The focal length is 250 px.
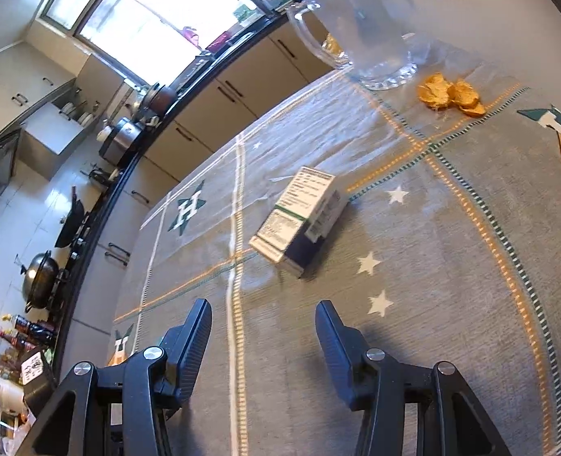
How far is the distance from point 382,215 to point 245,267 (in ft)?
0.44

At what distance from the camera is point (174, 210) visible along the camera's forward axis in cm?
44.0

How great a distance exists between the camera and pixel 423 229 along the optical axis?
147mm

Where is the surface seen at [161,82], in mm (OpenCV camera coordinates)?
(-840, -1074, 1439)

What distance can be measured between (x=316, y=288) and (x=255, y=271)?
6.8cm

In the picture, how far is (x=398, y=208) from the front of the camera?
0.546 feet

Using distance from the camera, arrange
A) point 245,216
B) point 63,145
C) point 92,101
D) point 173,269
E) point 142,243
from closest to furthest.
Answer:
point 245,216 → point 173,269 → point 142,243 → point 63,145 → point 92,101

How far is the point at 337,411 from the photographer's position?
0.12 metres

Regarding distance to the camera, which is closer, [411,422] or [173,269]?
[411,422]

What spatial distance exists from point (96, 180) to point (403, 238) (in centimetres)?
199.4

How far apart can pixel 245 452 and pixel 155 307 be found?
0.24 metres

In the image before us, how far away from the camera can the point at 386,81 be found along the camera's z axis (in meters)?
0.25

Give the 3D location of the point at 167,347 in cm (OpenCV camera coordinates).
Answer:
(-4.1, 4.4, 7.7)

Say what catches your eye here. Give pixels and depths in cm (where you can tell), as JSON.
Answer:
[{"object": "dark counter", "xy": [136, 150], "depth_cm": 143.1}, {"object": "clear glass pitcher", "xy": [364, 28]}]

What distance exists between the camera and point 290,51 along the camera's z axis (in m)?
1.08

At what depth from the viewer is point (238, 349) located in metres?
0.19

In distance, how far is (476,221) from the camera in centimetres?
12.3

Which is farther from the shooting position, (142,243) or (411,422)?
(142,243)
